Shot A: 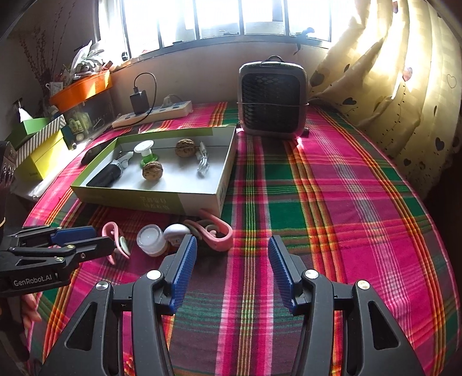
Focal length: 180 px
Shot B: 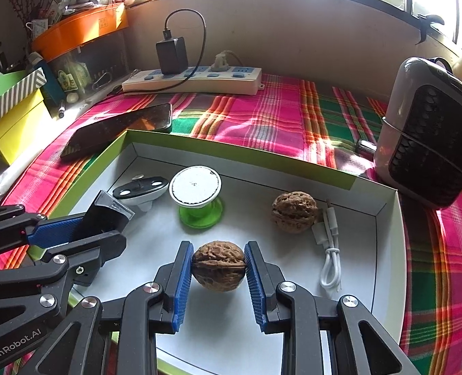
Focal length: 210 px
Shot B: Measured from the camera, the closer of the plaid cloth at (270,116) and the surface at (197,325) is the surface at (197,325).
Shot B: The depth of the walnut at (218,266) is 10 cm.
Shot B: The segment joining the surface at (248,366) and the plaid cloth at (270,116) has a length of 26 cm.
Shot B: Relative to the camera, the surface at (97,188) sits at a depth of 16 cm.
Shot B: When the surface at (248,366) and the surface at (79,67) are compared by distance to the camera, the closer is the surface at (248,366).
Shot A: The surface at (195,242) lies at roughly 11 cm from the camera.
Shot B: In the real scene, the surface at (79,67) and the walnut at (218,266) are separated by 52 cm, point to point.
